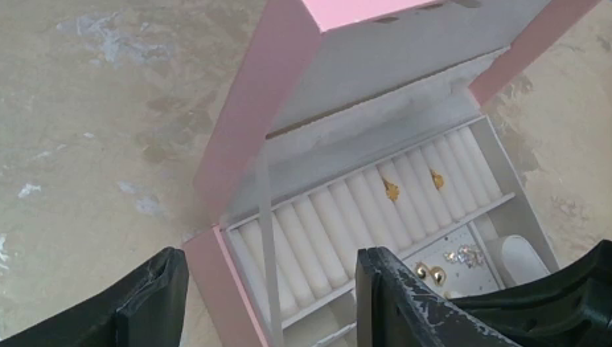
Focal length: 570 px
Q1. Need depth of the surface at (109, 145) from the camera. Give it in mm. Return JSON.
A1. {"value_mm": 381}

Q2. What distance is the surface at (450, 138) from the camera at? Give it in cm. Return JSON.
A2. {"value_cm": 42.0}

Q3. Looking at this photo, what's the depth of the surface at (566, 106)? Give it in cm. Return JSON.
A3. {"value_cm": 59.3}

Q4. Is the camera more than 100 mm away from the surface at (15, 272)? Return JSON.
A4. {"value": true}

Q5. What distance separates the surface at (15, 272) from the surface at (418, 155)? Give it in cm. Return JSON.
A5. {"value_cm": 27.1}

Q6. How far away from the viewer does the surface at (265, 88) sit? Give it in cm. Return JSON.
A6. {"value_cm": 21.7}

